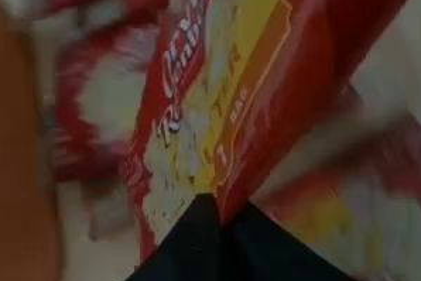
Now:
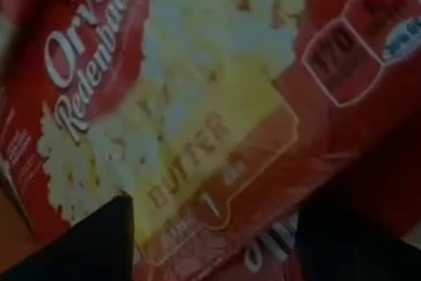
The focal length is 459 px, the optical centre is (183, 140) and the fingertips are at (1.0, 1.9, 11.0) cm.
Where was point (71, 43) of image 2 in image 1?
[170, 53]
